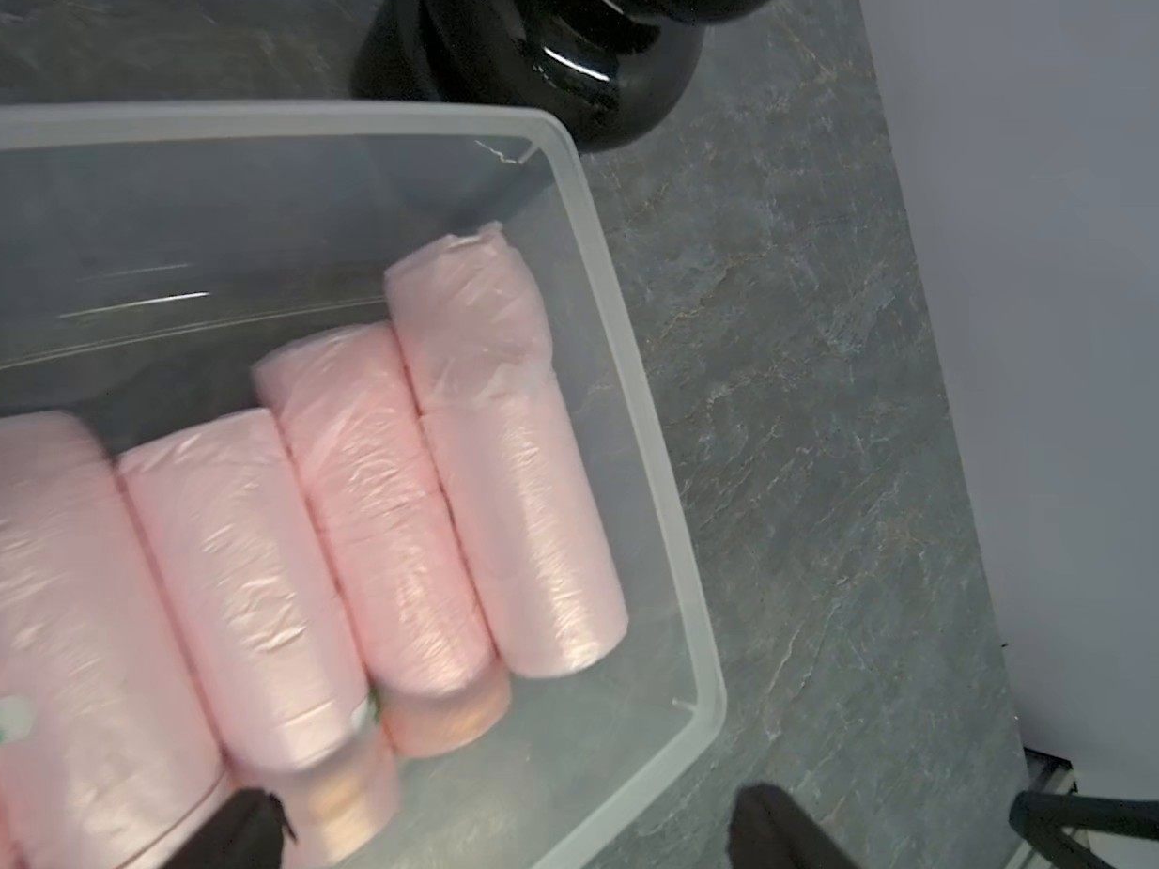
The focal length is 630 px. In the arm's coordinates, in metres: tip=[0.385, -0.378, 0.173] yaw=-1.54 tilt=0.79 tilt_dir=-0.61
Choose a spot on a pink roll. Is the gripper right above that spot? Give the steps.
Pink roll: pixel (466, 303)
Spot straight below the gripper: (313, 700)
Error right in the image ≈ 0.033 m
Error up in the image ≈ 0.107 m
Image right, in the arm's axes = (cos(yaw), sin(yaw)) = (cos(-1.54), sin(-1.54)) = (0.031, -1.000)
Image up, in the arm's axes = (-sin(yaw), cos(yaw)) = (1.000, 0.031)
Move = error right × image right + error up × image up = 0.033 × (0.031, -1.000) + 0.107 × (1.000, 0.031) = (0.108, -0.030) m
New position = tip + move = (0.385, -0.378) + (0.108, -0.030) = (0.493, -0.408) m
Length of the move = √(0.108² + (-0.030)²) = 0.112 m
Lined up (within 0.02 m)? 0.112 ≥ 0.02, so no
